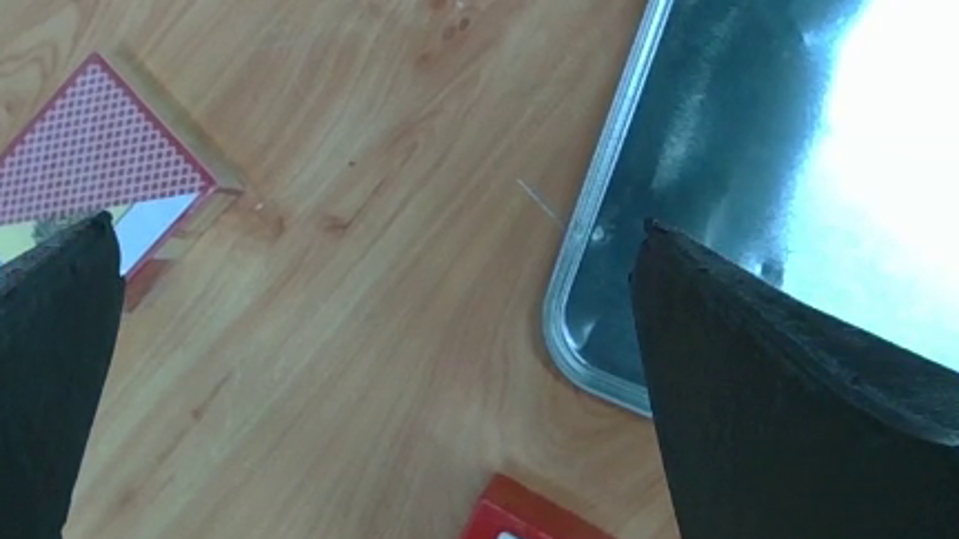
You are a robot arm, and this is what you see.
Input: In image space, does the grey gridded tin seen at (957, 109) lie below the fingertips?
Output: no
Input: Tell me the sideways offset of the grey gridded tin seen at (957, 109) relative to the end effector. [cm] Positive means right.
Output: +16.0
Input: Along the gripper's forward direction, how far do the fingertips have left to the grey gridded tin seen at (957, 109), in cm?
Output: 9.0
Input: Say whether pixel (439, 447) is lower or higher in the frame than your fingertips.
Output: lower
